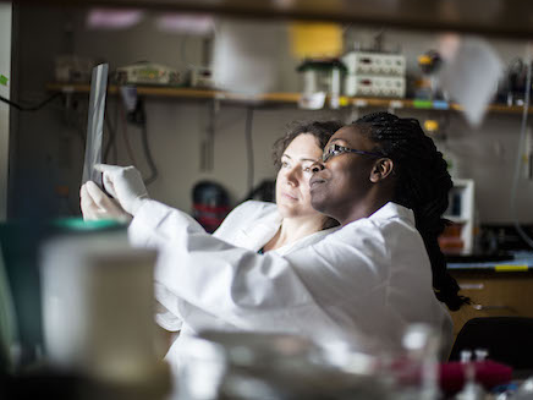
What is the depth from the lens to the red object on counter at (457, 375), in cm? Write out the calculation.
Edge pixels: (399, 377), (513, 375)
Physical size across the line of sight ≈ 14.7 cm
Apparent size = √((513 - 399)² + (377 - 375)²) = 114 px
Focal length ≈ 600 px
Depth = focal length × physical size / apparent size = 600 × 14.7 / 114 = 77.4 cm
